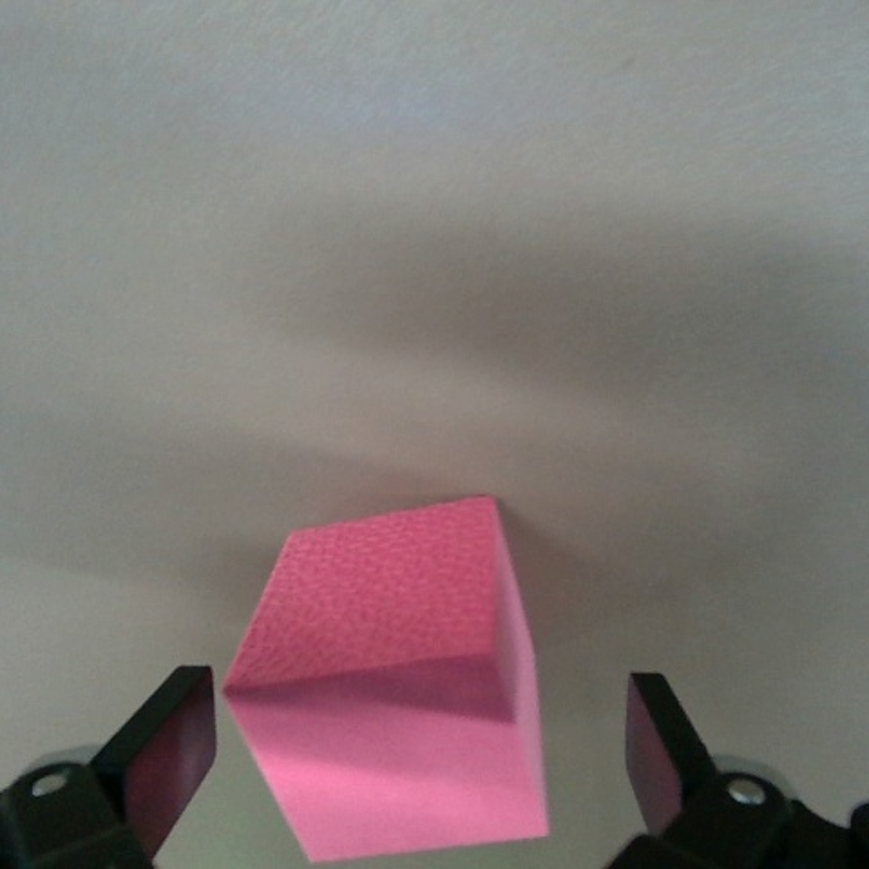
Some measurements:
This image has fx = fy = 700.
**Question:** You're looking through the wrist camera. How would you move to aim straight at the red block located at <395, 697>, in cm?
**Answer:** 0.3 cm to the left / 1.4 cm up.

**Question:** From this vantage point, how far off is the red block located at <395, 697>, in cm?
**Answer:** About 13.7 cm.

